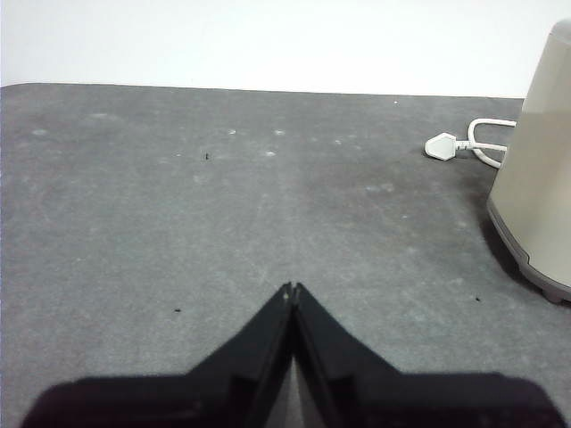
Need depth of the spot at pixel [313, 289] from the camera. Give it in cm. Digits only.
29.7
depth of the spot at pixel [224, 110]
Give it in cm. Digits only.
60.6
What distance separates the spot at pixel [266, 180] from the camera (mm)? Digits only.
432
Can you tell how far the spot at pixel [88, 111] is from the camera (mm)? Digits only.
569
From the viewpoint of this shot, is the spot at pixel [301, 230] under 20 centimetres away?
no
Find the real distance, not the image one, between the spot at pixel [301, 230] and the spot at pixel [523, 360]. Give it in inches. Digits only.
7.4
